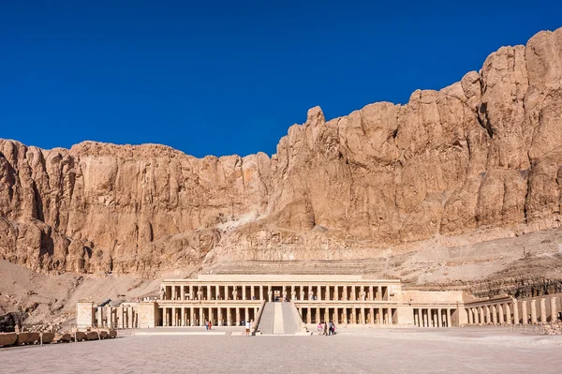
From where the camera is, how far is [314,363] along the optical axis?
25469 millimetres

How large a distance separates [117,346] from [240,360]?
15309 millimetres

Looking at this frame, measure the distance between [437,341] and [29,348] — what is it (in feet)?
79.3

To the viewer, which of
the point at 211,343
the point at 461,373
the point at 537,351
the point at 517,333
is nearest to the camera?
the point at 461,373

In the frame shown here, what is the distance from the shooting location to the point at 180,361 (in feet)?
89.0

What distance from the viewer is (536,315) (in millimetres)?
74125

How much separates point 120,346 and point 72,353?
774 cm

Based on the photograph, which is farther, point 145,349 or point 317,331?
point 317,331

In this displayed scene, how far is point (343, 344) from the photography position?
131 ft

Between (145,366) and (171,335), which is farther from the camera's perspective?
(171,335)

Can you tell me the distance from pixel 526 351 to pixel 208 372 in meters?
16.0

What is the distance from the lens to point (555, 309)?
6906cm

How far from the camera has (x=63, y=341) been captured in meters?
45.1

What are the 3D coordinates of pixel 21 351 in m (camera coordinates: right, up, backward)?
(-13.34, -8.41, -34.72)

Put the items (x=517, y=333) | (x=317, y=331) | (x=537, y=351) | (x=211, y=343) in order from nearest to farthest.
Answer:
(x=537, y=351), (x=211, y=343), (x=517, y=333), (x=317, y=331)

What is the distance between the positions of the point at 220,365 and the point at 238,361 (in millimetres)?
1934

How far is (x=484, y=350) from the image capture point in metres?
31.6

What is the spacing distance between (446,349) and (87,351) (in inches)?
711

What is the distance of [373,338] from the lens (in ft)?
158

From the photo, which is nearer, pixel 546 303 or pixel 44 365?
pixel 44 365

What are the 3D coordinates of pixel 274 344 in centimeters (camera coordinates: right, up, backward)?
(-36, -933, -4009)

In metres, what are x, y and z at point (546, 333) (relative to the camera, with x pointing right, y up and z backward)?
(17.94, -9.87, -45.69)

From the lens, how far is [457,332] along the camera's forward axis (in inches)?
2416
